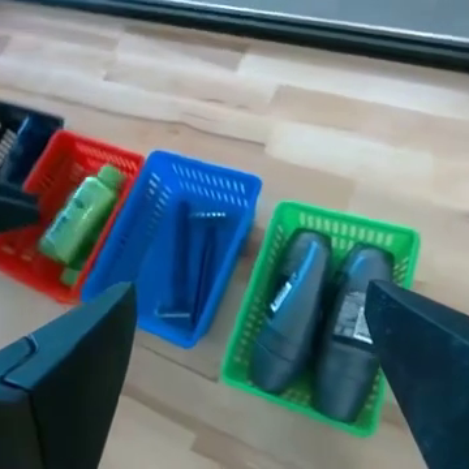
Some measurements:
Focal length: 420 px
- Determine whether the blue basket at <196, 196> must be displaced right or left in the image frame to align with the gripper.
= right
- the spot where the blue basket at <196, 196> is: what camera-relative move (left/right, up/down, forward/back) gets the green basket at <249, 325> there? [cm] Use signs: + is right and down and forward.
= (-4.8, -11.1, 9.1)
